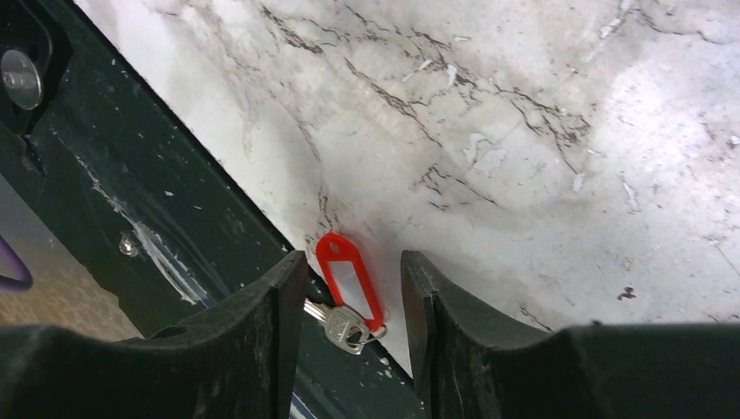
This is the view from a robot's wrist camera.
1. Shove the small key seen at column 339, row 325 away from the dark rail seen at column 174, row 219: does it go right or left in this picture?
right
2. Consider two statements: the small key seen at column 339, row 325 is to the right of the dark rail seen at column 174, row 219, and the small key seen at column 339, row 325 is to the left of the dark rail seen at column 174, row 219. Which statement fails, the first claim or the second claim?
the second claim
